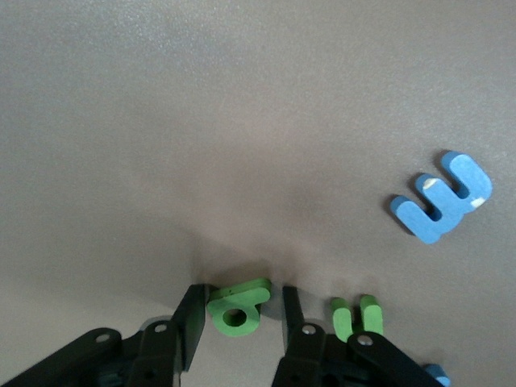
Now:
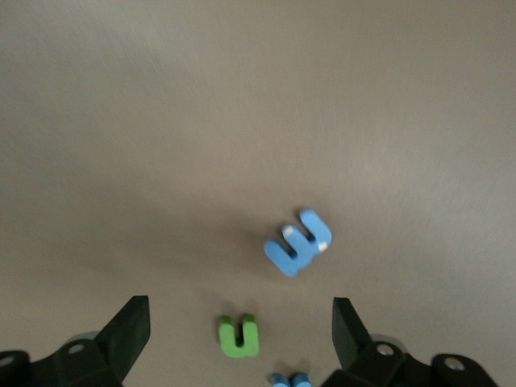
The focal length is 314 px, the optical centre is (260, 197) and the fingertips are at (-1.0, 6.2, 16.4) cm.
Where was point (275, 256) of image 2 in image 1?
[408, 218]
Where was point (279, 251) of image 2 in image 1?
[414, 211]
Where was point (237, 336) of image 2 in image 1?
[353, 321]
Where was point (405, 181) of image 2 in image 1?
out of view
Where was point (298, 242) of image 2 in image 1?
[443, 197]
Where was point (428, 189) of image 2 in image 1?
out of view
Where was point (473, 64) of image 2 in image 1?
out of view
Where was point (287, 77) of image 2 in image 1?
out of view
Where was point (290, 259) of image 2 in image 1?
[431, 221]
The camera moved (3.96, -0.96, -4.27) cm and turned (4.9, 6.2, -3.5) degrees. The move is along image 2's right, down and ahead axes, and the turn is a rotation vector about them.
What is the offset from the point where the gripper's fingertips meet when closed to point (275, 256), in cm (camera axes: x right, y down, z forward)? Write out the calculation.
Match in image 1: (408, 218)
Lens distortion: small
Corrected for the turn = (408, 218) rotated by (-4.9, -6.2, 3.5) degrees = (367, 251)
Disparity in x = 367 - 275 = 92 px
Pixels from centre = 367 - 260 = 107 px
Depth = (focal length * move right - pixels from centre * move ahead) / disparity = (314 * 3.96 - 107 * (-4.27)) / 92 = (1243.44 - (-456.89)) / 92 = 1700.33 / 92 = 18.5 cm
Right of the camera = (x - centre x) * depth / focal length = (275 - 260) * 18.5 / 314 = 0.9 cm
Down from the camera = (y - centre y) * depth / focal length = (256 - 197) * 18.5 / 314 = 3.5 cm
From the fingertips = (right, down, depth) - fingertips = (0.9, 3.5, 18.5) - (-1.0, 6.2, 16.4) = (1.9, -2.7, 2.1) cm
Between the fingers? no
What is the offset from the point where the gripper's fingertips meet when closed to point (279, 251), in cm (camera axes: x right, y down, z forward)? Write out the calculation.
Match in image 1: (414, 211)
Lens distortion: small
Corrected for the turn = (414, 211) rotated by (-4.9, -6.2, 3.5) degrees = (373, 245)
Disparity in x = 373 - 279 = 94 px
Pixels from centre = 373 - 260 = 113 px
Depth = (focal length * move right - pixels from centre * move ahead) / disparity = (314 * 3.96 - 113 * (-4.27)) / 94 = (1243.44 - (-482.51)) / 94 = 1725.95 / 94 = 18.4 cm
Right of the camera = (x - centre x) * depth / focal length = (279 - 260) * 18.4 / 314 = 1.1 cm
Down from the camera = (y - centre y) * depth / focal length = (251 - 197) * 18.4 / 314 = 3.2 cm
From the fingertips = (right, down, depth) - fingertips = (1.1, 3.2, 18.4) - (-1.0, 6.2, 16.4) = (2.1, -3.0, 2.0) cm
Between the fingers? no
